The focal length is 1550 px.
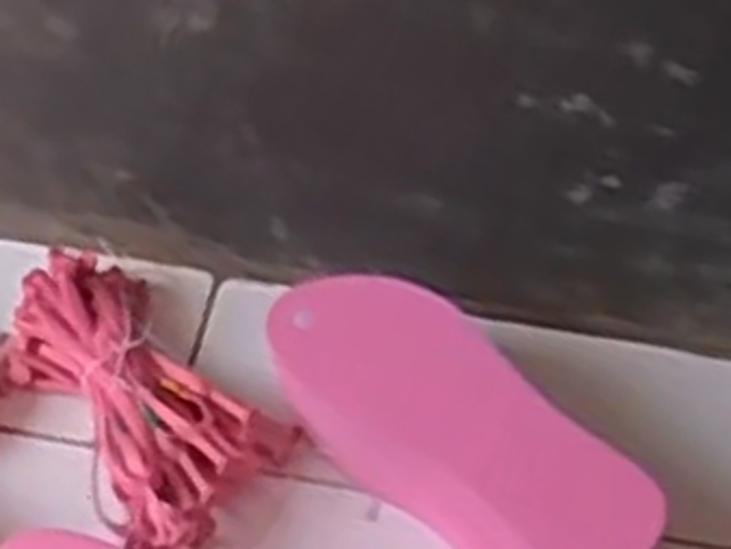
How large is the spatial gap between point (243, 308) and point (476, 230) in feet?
0.547

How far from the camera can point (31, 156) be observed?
95.7 cm

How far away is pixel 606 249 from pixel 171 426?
10.56 inches

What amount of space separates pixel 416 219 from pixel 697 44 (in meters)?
0.222

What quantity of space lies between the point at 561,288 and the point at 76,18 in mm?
324

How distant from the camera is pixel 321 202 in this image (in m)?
0.917

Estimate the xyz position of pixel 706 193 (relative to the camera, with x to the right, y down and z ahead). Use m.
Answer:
(0.185, -0.044, 0.838)

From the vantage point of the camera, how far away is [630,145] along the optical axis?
0.824 meters

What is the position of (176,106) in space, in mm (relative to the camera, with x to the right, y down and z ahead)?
(-108, -96, 886)

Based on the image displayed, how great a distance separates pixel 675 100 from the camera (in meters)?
0.789

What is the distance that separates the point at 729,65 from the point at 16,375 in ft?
1.516

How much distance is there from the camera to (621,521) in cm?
77.3

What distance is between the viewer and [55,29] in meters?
0.859

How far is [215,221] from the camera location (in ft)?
3.146

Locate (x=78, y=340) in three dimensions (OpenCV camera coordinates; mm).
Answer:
(-172, 40, 938)

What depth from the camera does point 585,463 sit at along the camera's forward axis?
0.798 metres

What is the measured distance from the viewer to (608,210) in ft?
2.847

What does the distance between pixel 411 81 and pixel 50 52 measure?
0.688 feet
